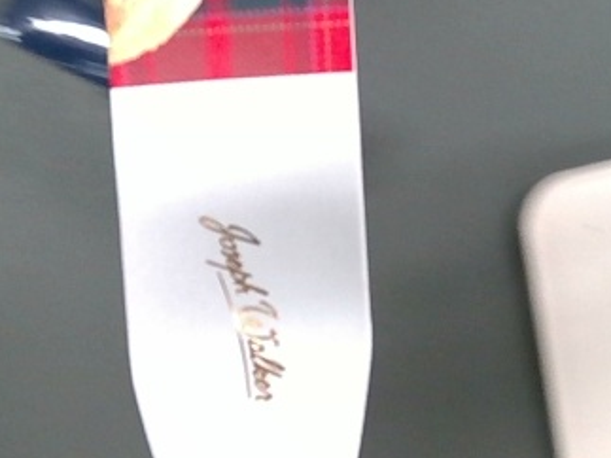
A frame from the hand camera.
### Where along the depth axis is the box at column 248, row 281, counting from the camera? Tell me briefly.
Looks like 112 millimetres.

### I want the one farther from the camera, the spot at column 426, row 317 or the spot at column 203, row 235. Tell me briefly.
Looks like the spot at column 426, row 317.

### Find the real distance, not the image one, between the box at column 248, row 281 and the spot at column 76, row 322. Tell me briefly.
Approximately 378 millimetres.

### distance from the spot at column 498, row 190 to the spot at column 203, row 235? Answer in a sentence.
It's about 402 millimetres.

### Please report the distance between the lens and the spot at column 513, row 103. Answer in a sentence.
It's roughly 481 millimetres from the lens.

